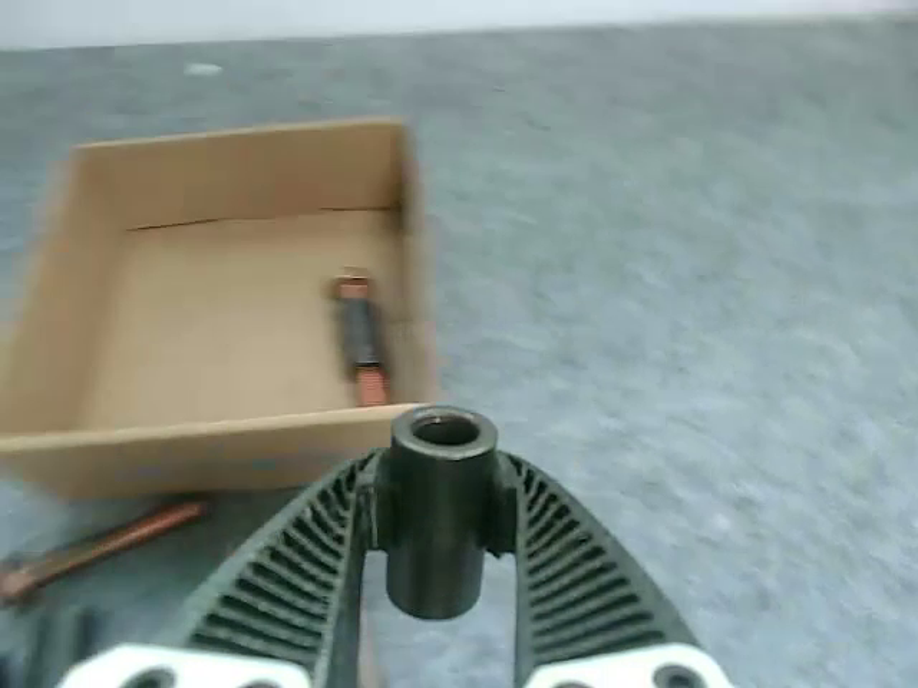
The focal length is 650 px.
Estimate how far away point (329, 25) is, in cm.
42.2
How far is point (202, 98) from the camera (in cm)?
39.6
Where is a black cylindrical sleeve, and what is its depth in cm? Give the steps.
Pixel: (438, 510)
Edges: (438, 406), (438, 618)
Apparent size = 618 - 406 = 212 px
Physical size ≈ 3.8 cm
Depth = focal length * physical size / apparent size = 650 * 3.8 / 212 = 11.7 cm
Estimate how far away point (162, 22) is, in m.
0.420
